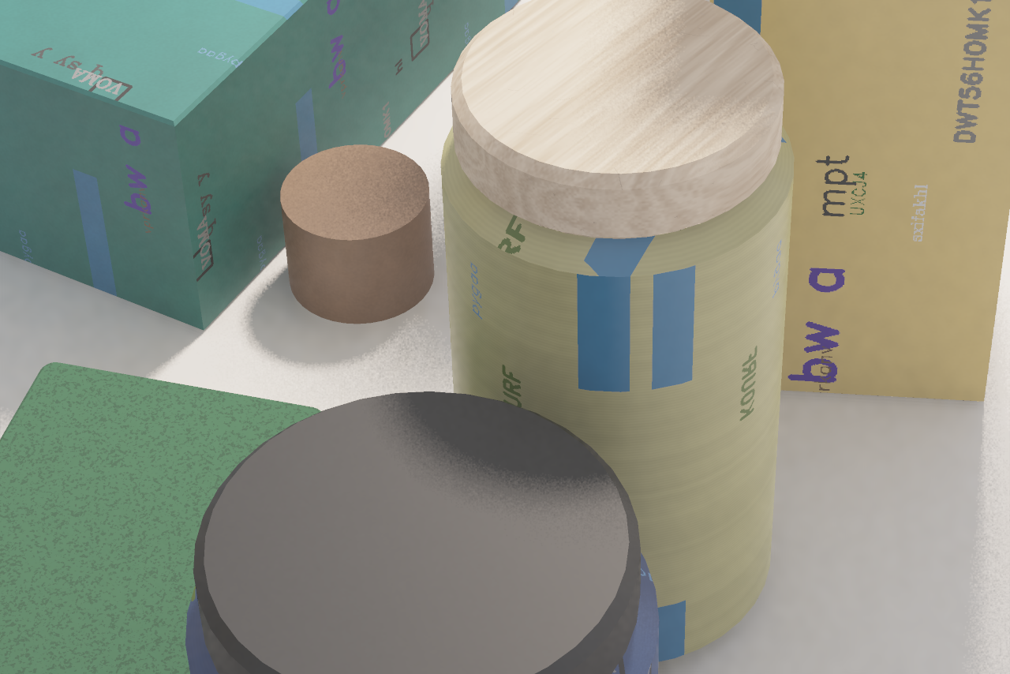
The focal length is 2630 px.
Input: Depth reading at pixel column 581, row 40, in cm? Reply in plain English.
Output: That's 49.0cm.
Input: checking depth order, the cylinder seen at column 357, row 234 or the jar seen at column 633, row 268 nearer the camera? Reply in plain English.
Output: It's the jar.
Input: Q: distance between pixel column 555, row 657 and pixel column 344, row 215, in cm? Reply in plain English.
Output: My estimate is 21.1cm.
